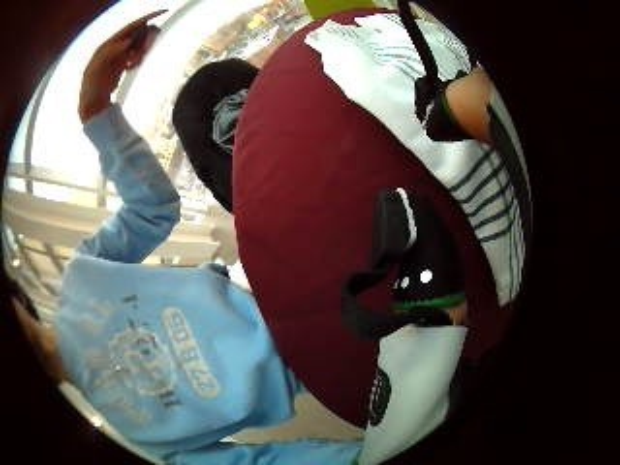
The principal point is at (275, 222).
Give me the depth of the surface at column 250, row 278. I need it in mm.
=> 172 mm, roughly.
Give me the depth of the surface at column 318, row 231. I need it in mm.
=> 118 mm, roughly.
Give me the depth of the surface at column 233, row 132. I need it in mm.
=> 435 mm, roughly.
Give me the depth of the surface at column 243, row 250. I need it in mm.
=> 179 mm, roughly.
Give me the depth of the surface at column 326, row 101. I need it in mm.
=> 109 mm, roughly.
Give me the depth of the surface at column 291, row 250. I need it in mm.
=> 133 mm, roughly.
